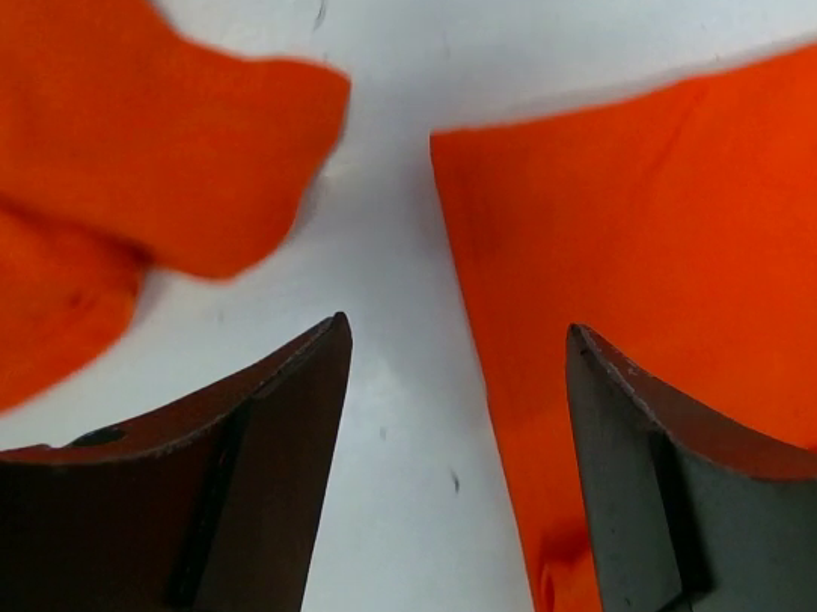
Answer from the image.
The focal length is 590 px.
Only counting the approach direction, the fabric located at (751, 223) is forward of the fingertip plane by 10 centimetres.
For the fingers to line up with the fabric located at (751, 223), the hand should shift 12 centimetres to the right.
